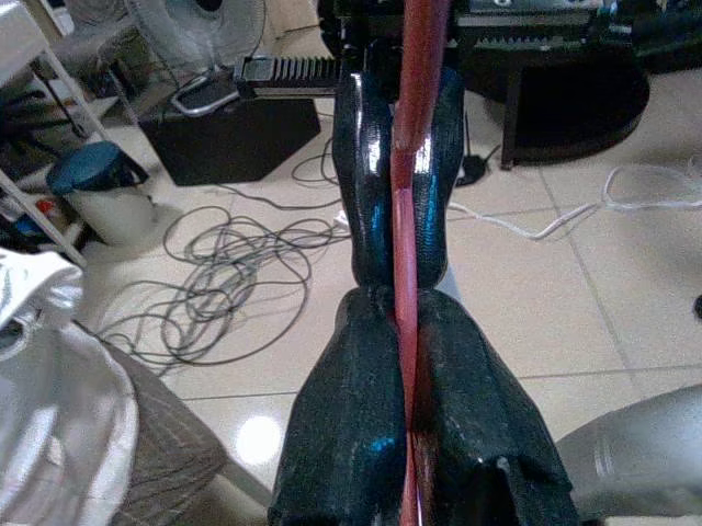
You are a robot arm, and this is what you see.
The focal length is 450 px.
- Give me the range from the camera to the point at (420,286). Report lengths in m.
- ~0.10 m.
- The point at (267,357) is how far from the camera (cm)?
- ~111 cm.
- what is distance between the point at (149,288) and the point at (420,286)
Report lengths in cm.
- ~137 cm.
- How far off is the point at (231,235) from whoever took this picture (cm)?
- ~143 cm.
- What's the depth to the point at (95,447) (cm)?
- ~56 cm.
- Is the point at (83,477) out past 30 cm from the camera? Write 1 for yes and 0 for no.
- 1
